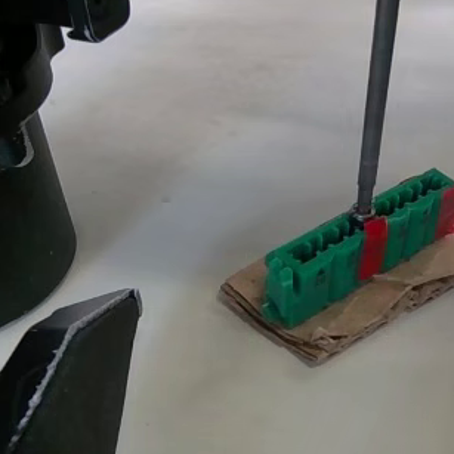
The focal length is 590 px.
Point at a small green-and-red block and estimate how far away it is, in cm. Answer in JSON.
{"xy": [327, 262], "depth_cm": 10.6}
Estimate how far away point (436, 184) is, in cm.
12.3
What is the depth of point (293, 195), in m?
0.143
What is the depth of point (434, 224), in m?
0.122
